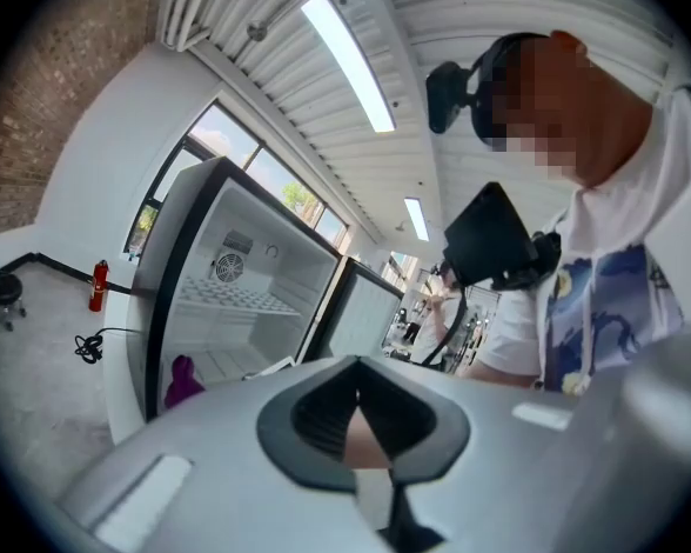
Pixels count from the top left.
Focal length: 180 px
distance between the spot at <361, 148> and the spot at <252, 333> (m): 2.347
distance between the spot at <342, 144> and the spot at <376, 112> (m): 1.099
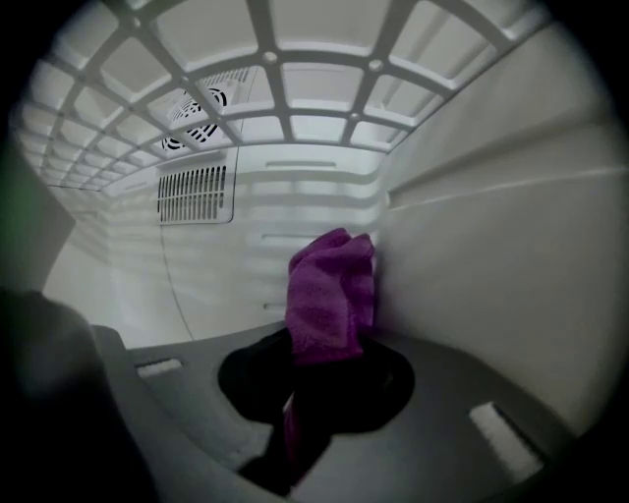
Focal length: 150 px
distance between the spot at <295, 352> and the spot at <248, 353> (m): 0.027
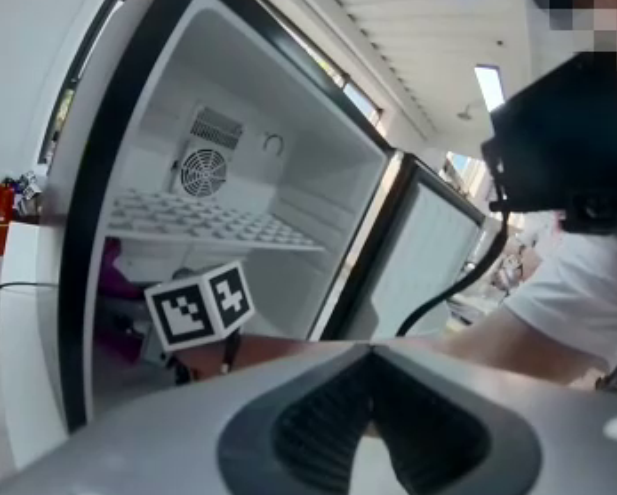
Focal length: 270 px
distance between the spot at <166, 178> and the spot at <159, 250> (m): 0.127
